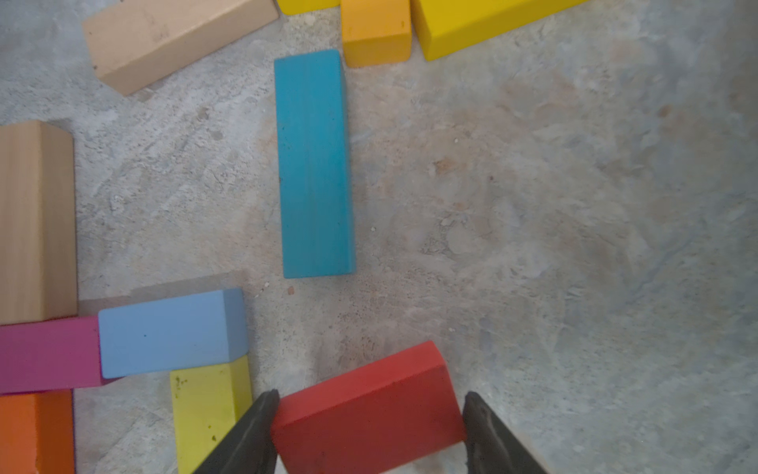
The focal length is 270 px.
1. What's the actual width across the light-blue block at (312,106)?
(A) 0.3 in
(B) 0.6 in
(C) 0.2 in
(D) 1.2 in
D
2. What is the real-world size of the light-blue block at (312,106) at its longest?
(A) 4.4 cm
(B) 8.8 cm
B
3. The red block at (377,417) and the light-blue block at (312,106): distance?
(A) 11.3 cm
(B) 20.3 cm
A
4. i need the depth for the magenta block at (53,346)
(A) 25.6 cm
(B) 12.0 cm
B
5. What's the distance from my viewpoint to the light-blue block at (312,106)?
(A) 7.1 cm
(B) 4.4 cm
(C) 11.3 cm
C
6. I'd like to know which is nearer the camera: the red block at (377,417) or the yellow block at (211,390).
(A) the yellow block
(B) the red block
B
